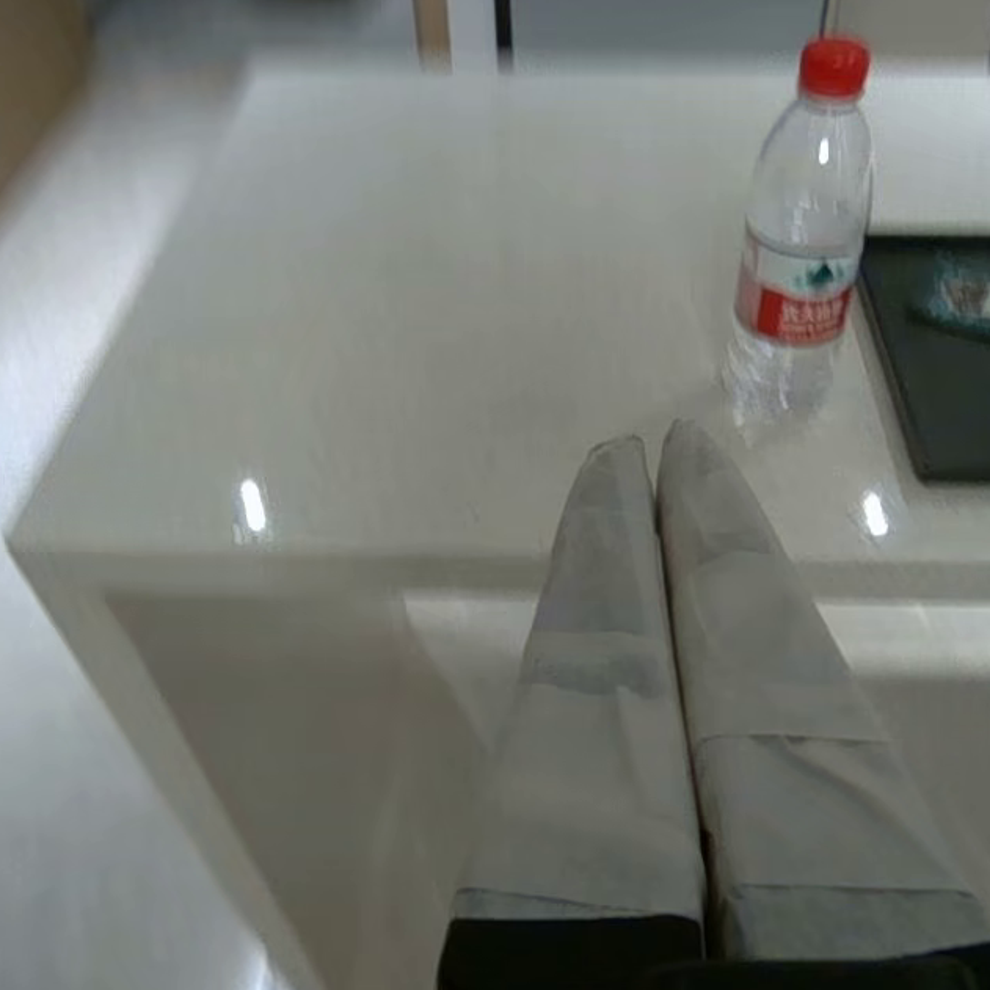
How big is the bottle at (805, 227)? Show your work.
True span ~ 20.6 cm
Opposite edges: (778, 412), (834, 38)
Span in pixels = sqrt((834 - 778)**2 + (412 - 38)**2) = 378 px
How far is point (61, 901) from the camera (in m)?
1.310
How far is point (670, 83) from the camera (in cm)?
92.6
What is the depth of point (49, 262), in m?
2.183
